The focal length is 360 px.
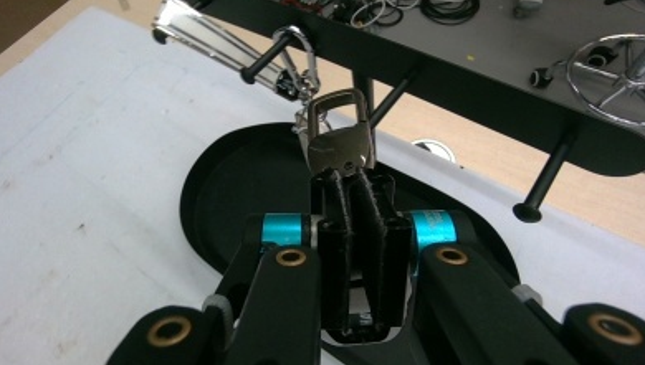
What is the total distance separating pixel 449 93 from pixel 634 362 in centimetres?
12.6

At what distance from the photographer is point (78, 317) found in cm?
31.1

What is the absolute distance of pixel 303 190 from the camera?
0.35m

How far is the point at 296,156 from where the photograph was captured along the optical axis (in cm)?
36.4

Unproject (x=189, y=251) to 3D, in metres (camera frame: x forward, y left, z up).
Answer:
(0.331, 0.125, -0.065)

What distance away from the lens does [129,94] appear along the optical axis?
43.8cm

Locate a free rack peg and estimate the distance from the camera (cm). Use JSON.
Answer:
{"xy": [544, 182], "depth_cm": 12.6}

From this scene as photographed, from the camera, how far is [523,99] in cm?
14.0

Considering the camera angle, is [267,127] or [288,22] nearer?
[288,22]

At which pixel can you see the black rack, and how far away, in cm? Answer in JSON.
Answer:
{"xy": [457, 80], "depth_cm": 15.1}

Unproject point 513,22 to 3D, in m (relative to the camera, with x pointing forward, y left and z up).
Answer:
(1.269, -0.663, 0.558)

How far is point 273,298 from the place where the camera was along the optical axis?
0.06 metres

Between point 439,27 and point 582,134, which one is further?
point 439,27

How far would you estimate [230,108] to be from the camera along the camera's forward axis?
0.41m

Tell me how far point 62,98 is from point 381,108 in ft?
1.57

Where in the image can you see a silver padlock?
(339,141)

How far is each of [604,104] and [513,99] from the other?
1074 millimetres

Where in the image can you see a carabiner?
(301, 55)

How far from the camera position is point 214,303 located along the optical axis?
6.5 cm

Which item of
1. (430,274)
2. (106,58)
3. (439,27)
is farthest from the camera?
(439,27)

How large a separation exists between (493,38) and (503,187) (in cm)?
112.5

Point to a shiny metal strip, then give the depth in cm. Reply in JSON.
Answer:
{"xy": [199, 33], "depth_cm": 18.7}
